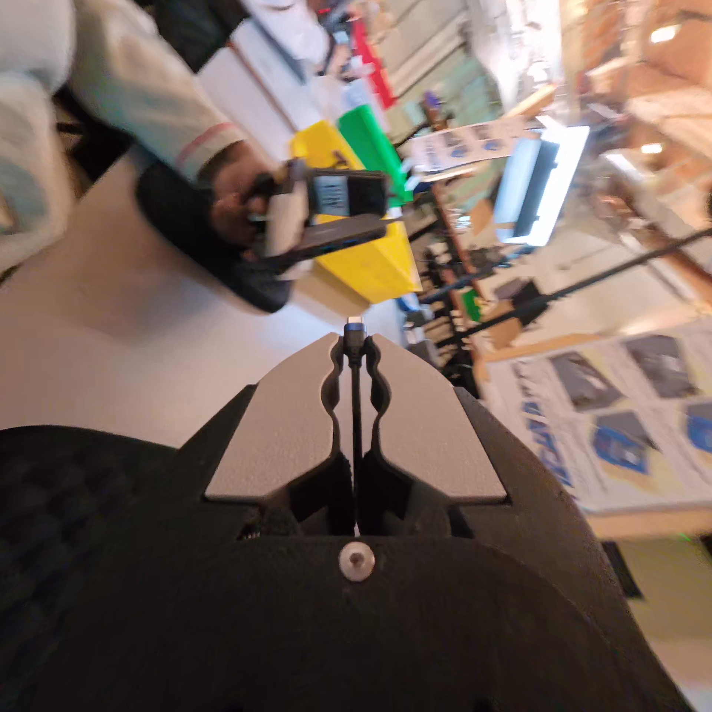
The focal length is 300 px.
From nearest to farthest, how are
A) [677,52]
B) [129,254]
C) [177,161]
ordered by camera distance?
[129,254]
[177,161]
[677,52]

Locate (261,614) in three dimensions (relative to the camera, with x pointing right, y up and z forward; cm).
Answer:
(-1.4, -3.8, 4.4)

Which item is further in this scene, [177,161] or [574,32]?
[574,32]

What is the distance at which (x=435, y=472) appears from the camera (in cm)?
6.9

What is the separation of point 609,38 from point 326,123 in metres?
5.72

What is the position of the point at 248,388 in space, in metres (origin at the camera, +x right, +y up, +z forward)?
(-0.034, -0.010, 0.094)

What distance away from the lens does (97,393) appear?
192mm

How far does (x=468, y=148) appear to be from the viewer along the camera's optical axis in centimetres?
112.8

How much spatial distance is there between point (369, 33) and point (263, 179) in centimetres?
206.7

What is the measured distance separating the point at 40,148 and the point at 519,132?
4.769ft

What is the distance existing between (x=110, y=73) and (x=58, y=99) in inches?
2.95

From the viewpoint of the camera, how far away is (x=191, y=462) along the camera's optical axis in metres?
0.07

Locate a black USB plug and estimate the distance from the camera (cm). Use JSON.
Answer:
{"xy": [353, 341], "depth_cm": 13.7}

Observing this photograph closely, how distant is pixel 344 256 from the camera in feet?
1.66

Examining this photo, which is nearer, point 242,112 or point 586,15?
point 242,112

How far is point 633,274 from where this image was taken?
4.37m

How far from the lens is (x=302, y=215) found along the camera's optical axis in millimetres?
258

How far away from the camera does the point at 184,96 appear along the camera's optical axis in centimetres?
26.6
